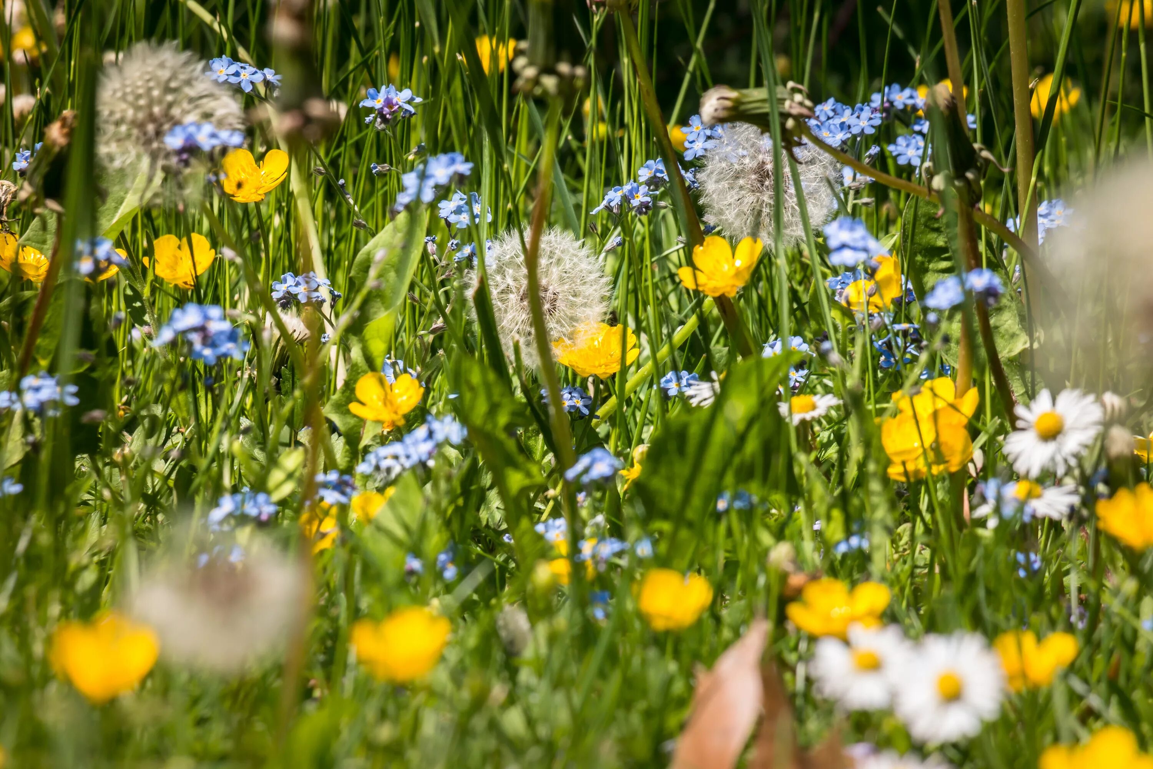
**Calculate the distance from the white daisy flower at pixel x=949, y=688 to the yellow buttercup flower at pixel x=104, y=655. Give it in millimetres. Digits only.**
178

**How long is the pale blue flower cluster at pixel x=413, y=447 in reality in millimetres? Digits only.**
31

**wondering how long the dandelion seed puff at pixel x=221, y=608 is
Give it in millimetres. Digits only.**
38

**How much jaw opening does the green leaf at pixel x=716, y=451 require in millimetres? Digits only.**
35

